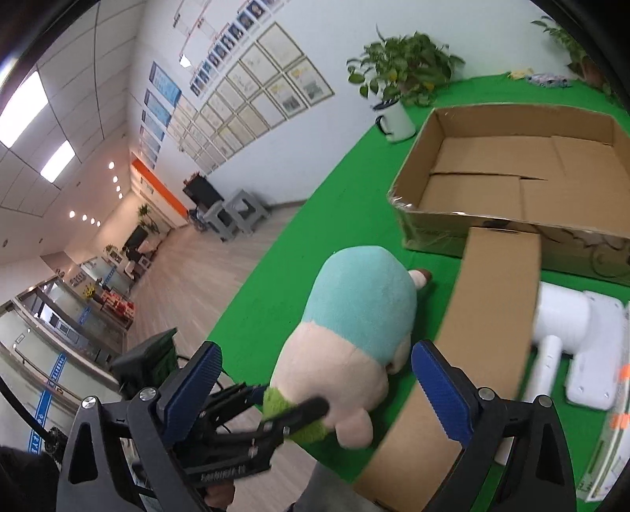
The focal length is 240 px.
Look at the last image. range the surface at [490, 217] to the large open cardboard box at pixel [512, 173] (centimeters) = 22
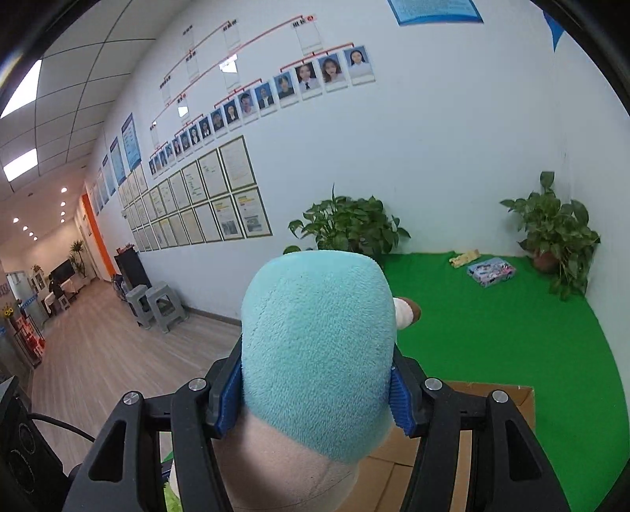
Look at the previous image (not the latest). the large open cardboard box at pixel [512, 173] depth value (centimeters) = 30
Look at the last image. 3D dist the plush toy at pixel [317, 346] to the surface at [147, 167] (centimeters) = 289
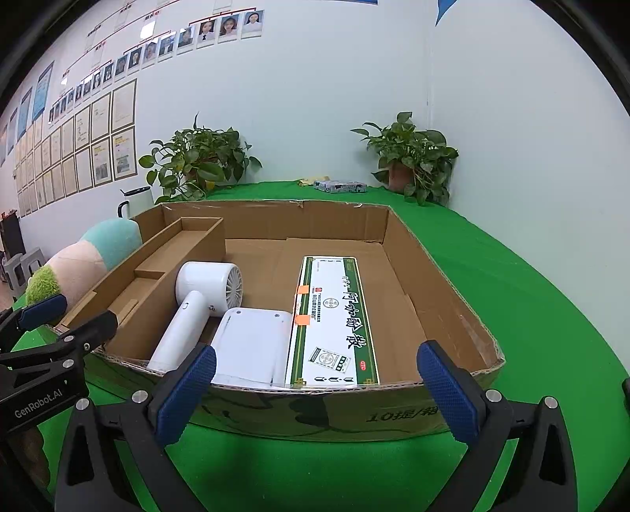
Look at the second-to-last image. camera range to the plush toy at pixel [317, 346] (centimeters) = 9
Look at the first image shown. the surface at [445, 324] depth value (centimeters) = 19
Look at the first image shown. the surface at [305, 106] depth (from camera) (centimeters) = 152
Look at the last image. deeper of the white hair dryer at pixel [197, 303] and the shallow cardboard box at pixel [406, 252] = shallow cardboard box
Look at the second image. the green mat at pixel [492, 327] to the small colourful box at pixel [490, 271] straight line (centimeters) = 35
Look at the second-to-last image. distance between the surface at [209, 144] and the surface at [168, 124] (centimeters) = 66
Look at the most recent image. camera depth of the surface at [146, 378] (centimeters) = 11
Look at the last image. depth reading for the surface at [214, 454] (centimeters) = 12
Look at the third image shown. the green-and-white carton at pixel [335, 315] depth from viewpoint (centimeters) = 20
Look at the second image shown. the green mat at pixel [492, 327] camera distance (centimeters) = 68
